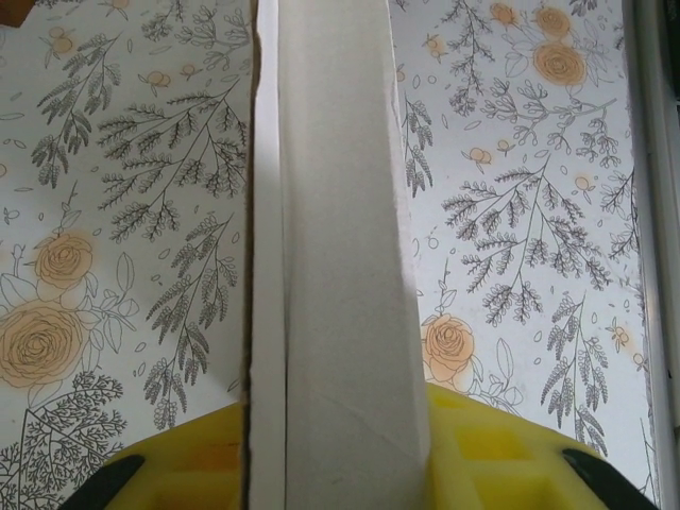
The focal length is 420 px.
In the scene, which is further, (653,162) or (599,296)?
(653,162)

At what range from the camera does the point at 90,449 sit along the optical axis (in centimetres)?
18.0

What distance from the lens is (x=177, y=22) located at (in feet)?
0.870

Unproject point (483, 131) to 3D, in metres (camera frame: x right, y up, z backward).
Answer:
(0.090, 0.080, -0.264)

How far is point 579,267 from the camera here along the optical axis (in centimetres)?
23.9

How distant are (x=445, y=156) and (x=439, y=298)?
0.090 m

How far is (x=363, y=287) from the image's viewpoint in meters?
0.075

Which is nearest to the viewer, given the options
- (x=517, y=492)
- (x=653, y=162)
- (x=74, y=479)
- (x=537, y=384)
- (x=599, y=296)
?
(x=517, y=492)

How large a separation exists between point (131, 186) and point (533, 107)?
257 mm

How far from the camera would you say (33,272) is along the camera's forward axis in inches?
7.98

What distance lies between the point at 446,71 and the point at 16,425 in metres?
0.307

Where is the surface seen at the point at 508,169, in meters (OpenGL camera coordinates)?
(0.102, 0.054, -0.256)

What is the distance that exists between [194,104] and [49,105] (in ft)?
0.265

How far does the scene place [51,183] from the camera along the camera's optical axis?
0.219 m

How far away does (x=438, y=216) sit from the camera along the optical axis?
9.43 inches

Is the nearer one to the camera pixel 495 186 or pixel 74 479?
pixel 74 479

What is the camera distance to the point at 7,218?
0.689 ft
